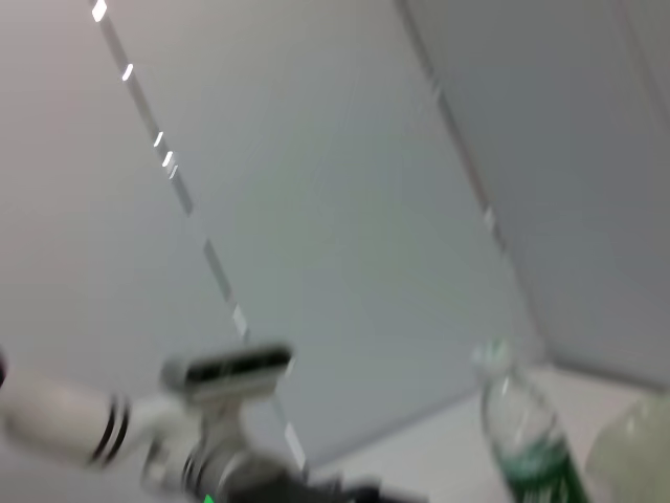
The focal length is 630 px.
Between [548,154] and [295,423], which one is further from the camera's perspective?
[295,423]

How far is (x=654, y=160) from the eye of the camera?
597 mm

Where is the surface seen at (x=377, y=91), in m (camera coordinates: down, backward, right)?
(-0.230, -0.904, 0.051)

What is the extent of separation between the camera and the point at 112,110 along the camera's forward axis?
0.83 m

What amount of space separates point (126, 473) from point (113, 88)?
501 mm

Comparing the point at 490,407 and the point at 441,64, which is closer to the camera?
the point at 490,407

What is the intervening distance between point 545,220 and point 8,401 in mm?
638

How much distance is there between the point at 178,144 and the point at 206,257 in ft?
0.51

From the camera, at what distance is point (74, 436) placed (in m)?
0.46

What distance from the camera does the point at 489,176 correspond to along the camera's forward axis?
0.91m

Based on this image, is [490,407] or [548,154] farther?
[548,154]

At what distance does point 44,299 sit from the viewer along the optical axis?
81.6cm

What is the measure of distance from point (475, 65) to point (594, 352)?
1.343 feet

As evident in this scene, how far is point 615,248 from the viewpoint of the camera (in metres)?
0.71

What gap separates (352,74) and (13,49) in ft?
1.44

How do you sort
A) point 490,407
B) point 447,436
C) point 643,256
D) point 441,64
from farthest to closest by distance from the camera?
point 441,64
point 447,436
point 643,256
point 490,407

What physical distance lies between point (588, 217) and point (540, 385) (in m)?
0.25

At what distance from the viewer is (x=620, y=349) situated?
792 millimetres

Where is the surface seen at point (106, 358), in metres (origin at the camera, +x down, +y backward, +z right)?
(0.138, -0.834, -0.308)

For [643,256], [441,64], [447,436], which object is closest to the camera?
[643,256]

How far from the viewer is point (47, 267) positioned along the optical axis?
0.82 m

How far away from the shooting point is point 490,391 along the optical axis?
0.51 m

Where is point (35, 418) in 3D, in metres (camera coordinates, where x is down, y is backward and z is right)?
(0.116, -0.447, -0.214)
